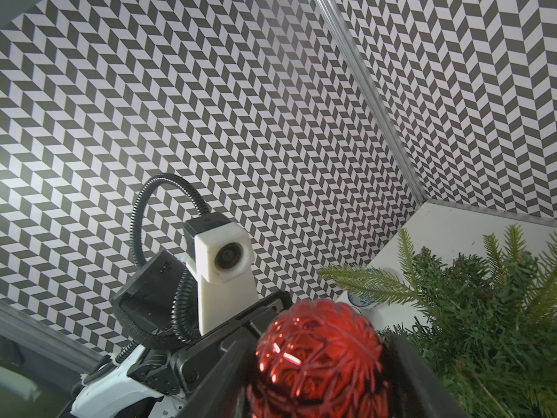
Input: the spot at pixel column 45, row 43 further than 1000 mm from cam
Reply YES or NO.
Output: NO
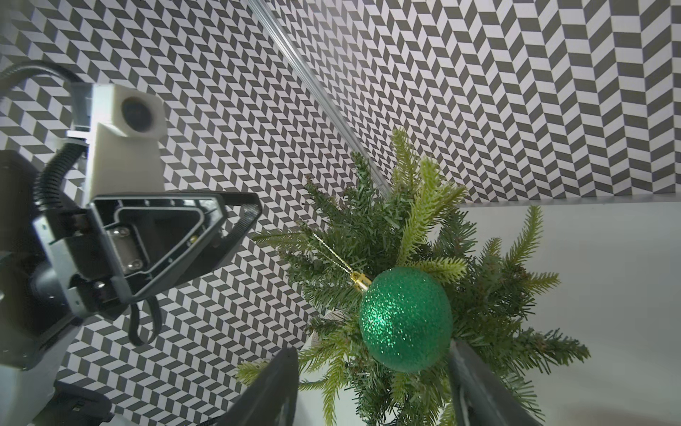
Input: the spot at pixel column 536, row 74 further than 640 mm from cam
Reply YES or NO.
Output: NO
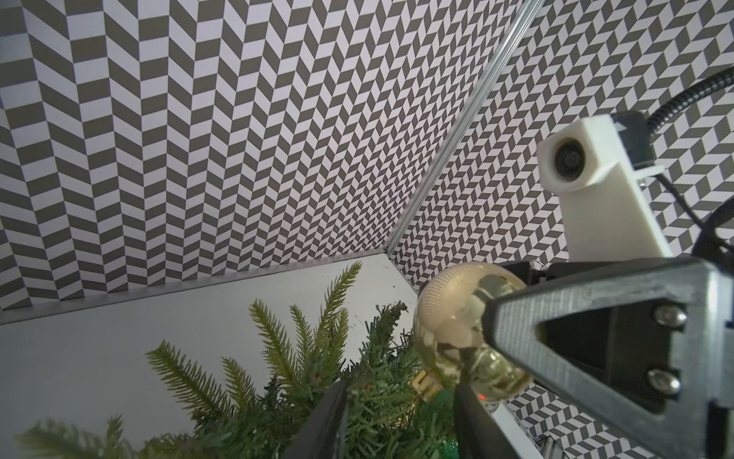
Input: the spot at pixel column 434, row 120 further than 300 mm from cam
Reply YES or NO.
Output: YES
